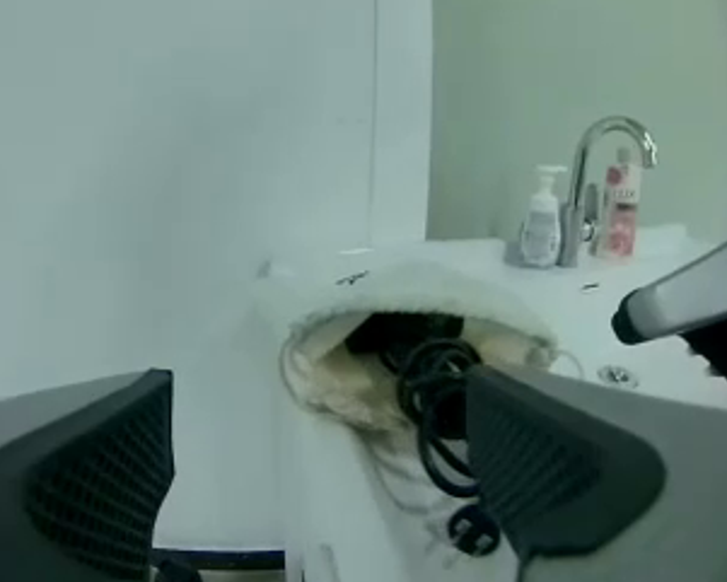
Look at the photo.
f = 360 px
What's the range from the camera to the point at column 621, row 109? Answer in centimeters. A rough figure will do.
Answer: Depth: 81 centimeters.
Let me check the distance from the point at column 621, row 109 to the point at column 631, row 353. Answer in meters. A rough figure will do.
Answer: Estimated: 0.67 meters.
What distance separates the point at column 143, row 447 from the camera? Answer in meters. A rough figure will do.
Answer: Looks like 0.07 meters.
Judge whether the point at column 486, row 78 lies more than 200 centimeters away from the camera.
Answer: nope
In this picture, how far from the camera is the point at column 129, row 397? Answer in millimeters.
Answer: Maybe 68 millimeters.
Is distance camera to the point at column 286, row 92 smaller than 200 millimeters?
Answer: nope
